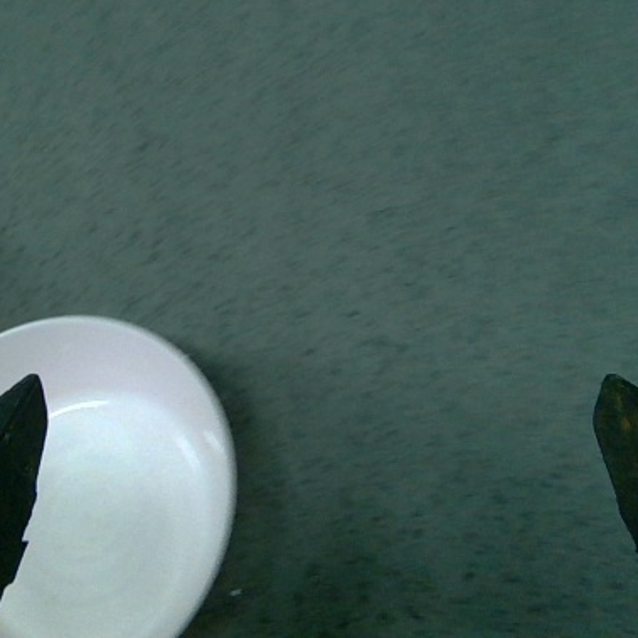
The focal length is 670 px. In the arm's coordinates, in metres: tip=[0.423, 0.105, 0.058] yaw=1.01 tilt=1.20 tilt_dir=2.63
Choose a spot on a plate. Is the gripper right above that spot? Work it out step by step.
Plate: pixel (127, 536)
Going straight down, the gripper lands at: (337, 599)
Gap right in the image ~ -0.072 m
Gap up in the image ~ 0.019 m
Image right, in the arm's axes = (cos(yaw), sin(yaw)) = (cos(1.01), sin(1.01)) = (0.532, 0.847)
Image up, in the arm's axes = (-sin(yaw), cos(yaw)) = (-0.847, 0.532)
Move = gap right * image right + gap up * image up = -0.072 * (0.532, 0.847) + 0.019 * (-0.847, 0.532) = (-0.054, -0.051) m
New position = tip + move = (0.423, 0.105) + (-0.054, -0.051) = (0.369, 0.054) m
Length of the move = sqrt((-0.054)**2 + (-0.051)**2) = 0.074 m
Lined up (within 0.02 m)? 0.074 >= 0.02, so no
